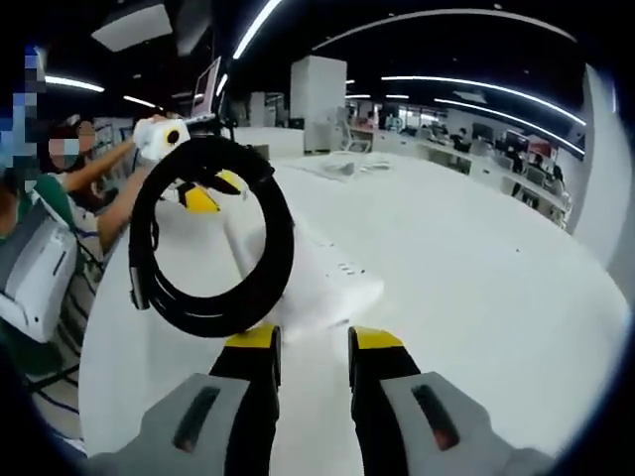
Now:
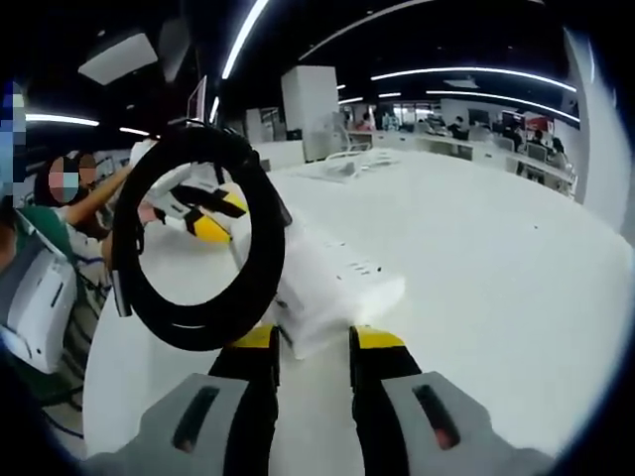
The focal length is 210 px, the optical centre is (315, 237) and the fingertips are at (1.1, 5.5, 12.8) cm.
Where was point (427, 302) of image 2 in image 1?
[403, 304]
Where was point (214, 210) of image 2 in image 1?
[208, 186]
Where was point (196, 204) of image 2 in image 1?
[193, 180]
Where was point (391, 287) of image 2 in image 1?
[371, 287]
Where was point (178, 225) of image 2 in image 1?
[171, 197]
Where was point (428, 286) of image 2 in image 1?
[406, 290]
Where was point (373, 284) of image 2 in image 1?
[357, 284]
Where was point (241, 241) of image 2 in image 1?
[247, 238]
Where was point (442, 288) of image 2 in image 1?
[418, 293]
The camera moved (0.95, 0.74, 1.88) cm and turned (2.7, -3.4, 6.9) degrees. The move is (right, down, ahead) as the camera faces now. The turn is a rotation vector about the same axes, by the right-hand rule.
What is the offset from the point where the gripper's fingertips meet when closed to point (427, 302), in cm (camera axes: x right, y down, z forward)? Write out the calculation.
Match in image 1: (403, 304)
Lens distortion: too large to triangulate
Depth by eye ~ 14.0 cm
Right of the camera ~ 8.6 cm
Down from the camera ~ 5.0 cm
Offset = (right, down, depth) - fingertips = (8.6, 5.0, 14.0) - (1.1, 5.5, 12.8) = (7.5, -0.5, 1.2) cm
Between the fingers? no
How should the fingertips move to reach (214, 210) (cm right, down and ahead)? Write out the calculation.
Match in image 1: (208, 186)
Lens distortion: too large to triangulate
Depth by eye ~ 28.5 cm
Right of the camera ~ -14.9 cm
Down from the camera ~ -4.0 cm
Offset = (right, down, depth) - fingertips = (-14.9, -4.0, 28.5) - (1.1, 5.5, 12.8) = (-16.0, -9.5, 15.7) cm
Between the fingers? no
